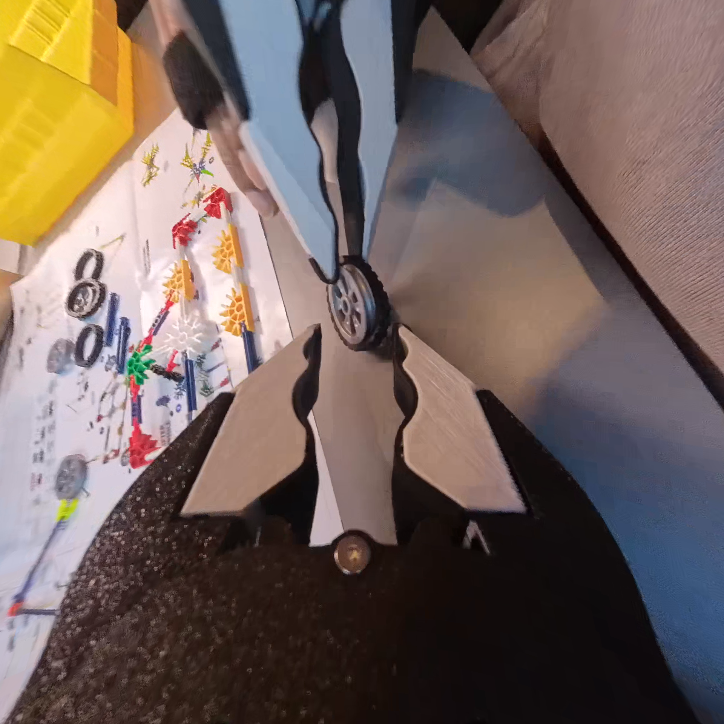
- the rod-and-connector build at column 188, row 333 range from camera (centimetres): 22.2
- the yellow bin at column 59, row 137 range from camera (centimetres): 33.3
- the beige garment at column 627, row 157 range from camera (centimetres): 8.9
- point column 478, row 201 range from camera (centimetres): 15.1
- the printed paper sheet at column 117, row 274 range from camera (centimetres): 31.1
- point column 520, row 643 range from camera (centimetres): 4.3
